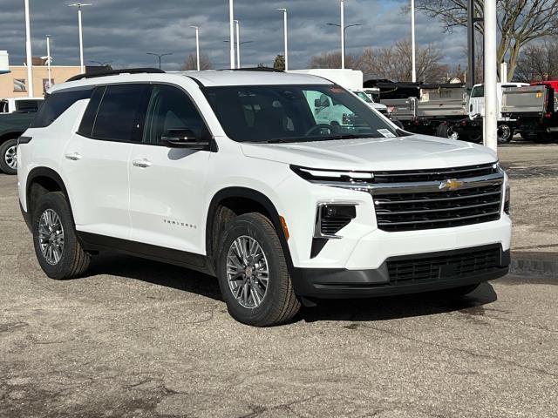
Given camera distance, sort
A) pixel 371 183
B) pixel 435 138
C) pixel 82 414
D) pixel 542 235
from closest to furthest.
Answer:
pixel 82 414, pixel 371 183, pixel 435 138, pixel 542 235

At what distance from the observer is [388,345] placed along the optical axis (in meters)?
5.65

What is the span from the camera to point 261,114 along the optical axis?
6.86 m

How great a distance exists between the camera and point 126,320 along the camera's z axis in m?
6.54

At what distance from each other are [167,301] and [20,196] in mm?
2574

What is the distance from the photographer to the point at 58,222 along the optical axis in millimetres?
8164

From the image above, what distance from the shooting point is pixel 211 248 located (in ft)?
21.4

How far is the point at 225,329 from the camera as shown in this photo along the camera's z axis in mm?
6176

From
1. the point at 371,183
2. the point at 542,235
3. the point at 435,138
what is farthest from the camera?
the point at 542,235

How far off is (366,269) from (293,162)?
0.87m

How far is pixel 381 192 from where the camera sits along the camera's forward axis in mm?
5574

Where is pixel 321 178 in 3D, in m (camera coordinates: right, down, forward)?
(0.28, -0.20, 5.65)

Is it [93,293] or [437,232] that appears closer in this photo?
[437,232]

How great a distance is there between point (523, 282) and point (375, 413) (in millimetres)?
3601

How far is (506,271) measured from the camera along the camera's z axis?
627cm

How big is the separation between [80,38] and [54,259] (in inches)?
2035

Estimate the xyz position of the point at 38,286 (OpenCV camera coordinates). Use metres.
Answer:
(-2.21, 0.71, 7.95)

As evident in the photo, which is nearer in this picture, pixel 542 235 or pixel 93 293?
pixel 93 293

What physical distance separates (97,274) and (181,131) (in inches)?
102

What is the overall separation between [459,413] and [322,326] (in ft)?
6.37

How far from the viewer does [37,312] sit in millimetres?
6871

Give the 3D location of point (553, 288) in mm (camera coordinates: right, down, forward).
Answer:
(2316, 674, 7293)

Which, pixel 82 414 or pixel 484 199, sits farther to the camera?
pixel 484 199
